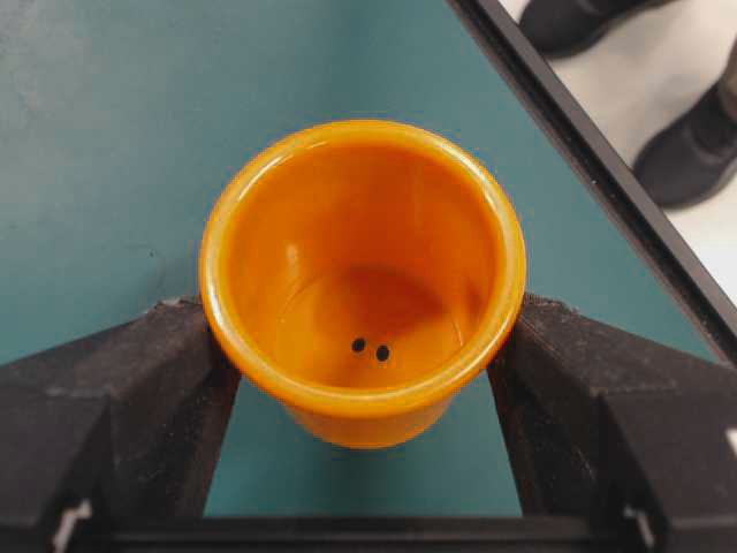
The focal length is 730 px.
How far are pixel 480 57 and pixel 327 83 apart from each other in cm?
4.7

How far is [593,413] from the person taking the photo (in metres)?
0.097

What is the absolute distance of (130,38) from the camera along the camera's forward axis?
0.724 ft

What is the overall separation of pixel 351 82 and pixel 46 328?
0.361 ft

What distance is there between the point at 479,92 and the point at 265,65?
2.53 inches

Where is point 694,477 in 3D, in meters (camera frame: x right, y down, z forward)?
(0.039, 0.024, 0.083)

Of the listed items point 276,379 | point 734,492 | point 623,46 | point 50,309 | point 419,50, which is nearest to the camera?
point 734,492

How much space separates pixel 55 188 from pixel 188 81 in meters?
0.049

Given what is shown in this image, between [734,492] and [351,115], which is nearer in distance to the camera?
[734,492]

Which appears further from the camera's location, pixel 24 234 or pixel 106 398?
pixel 24 234

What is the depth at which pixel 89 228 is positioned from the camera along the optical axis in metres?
0.203

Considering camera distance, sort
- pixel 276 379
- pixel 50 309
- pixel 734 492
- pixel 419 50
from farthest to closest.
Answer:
pixel 419 50, pixel 50 309, pixel 276 379, pixel 734 492

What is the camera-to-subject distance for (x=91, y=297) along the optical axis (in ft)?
0.644

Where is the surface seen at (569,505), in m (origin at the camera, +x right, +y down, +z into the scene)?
(0.032, 0.035, 0.110)

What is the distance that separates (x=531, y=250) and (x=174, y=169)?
10.3 centimetres

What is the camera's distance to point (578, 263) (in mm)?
202

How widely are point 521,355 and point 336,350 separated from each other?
5.1 cm

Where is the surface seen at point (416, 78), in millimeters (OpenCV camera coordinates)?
(18, -57, 217)

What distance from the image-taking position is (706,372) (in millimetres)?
101

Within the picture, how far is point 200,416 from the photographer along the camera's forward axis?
0.133 m

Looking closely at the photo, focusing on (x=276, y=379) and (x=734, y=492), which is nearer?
(x=734, y=492)

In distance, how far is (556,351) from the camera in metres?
0.114

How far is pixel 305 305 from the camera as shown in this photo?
0.167m
